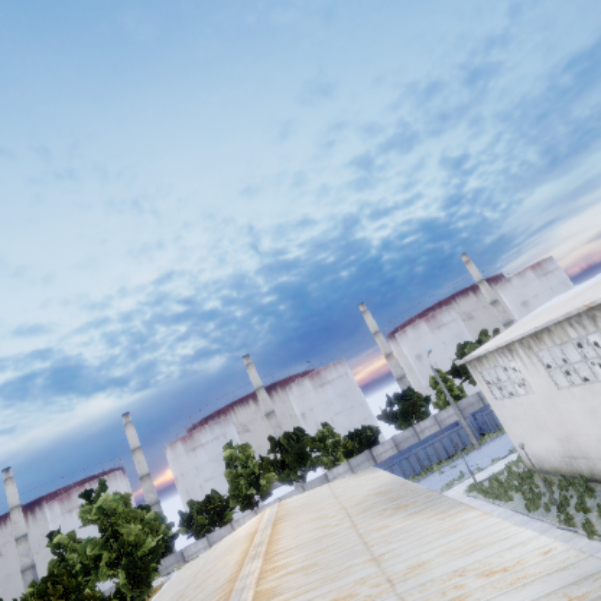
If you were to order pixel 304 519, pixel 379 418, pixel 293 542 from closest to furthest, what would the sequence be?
pixel 293 542
pixel 304 519
pixel 379 418

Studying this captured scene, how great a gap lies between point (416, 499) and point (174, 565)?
45.6 metres

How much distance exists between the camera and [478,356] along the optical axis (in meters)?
31.4

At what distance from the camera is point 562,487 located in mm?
26474

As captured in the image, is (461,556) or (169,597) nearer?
(461,556)

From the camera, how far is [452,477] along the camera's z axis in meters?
41.6

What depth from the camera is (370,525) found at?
1554 cm

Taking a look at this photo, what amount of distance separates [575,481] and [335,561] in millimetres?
19602

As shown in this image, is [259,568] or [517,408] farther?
[517,408]

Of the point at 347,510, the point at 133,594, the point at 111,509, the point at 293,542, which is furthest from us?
the point at 111,509

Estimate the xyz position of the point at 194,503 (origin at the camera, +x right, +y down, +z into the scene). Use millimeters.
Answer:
(-12946, 24063, 59175)

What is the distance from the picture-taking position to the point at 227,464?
192 feet

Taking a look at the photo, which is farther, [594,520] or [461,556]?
[594,520]

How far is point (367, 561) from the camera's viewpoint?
1204 centimetres

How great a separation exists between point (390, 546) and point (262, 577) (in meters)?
4.08

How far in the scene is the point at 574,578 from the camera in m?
7.55

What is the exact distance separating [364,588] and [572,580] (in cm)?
429

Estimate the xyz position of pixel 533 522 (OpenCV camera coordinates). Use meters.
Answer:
(11.61, 10.84, 24.69)

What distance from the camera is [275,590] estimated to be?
1248cm

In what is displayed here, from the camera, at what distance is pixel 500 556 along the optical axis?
9.36 meters

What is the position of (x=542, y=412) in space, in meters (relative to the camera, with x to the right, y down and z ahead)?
(13.58, 6.09, 27.10)

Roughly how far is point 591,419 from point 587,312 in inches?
253

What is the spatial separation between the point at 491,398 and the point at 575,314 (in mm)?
13657
